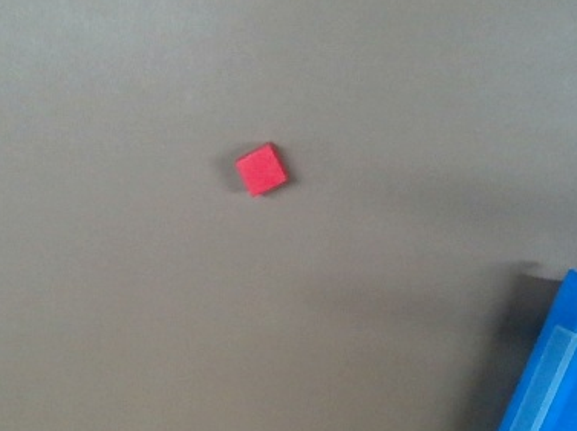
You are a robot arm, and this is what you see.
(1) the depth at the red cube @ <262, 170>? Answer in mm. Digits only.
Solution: 527
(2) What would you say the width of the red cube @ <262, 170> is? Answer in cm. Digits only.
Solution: 3.8
